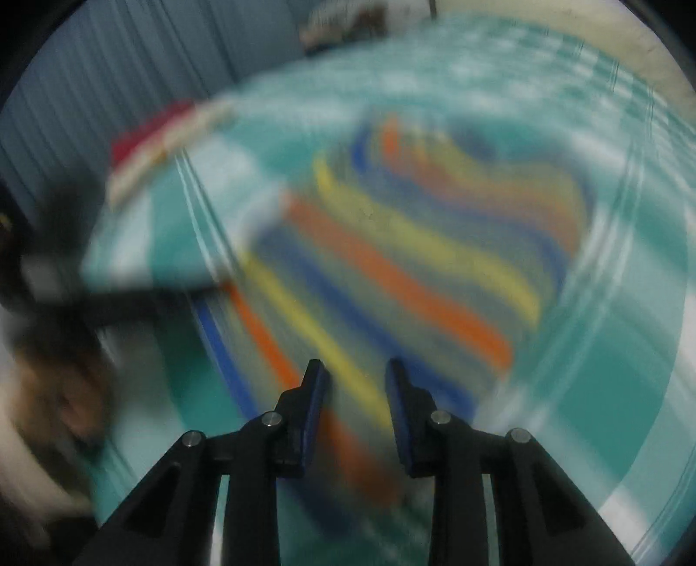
What is the true 3D distance from point (191, 428) to point (190, 215) in meters?
0.229

Point (229, 360) — depth in meters?
0.141

So how far is point (229, 360) from point (175, 413) in meters?
0.054

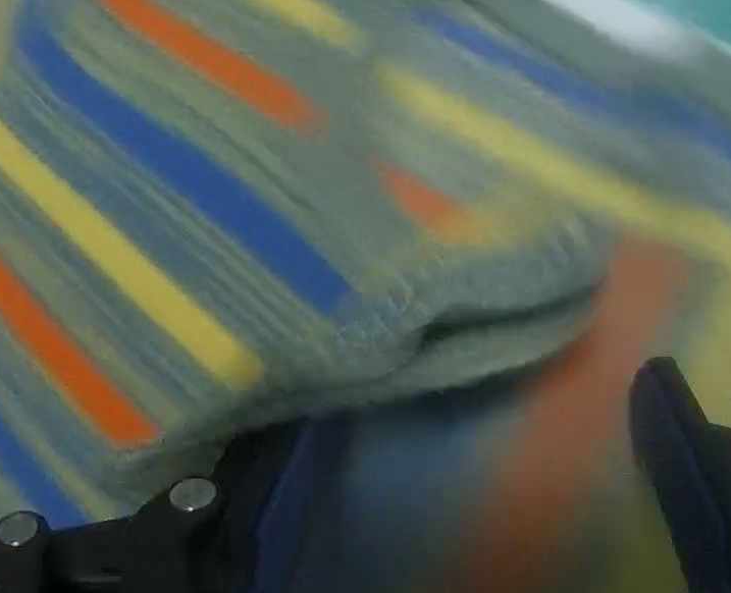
What is the true 3D distance from point (601, 8) to point (158, 410) in meters?
0.164

Point (707, 575) — depth in meters?
0.070

So how far is point (373, 400) from point (485, 462) in meters?
0.025

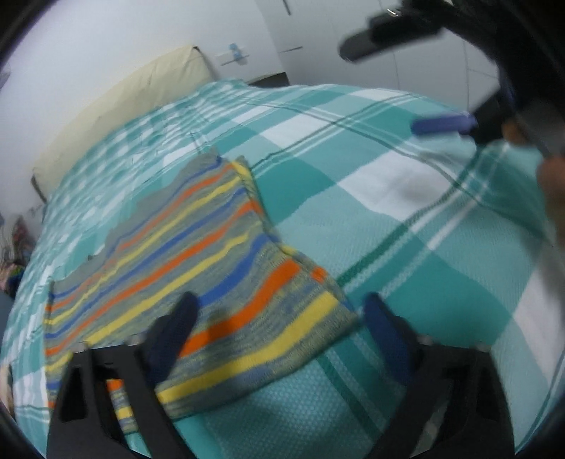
What is the true 3D distance from point (273, 407) to point (354, 127) in meters?
0.284

Point (446, 341) — depth in meters?
0.076

So how far is point (184, 180) from point (247, 228) in meters?
0.144

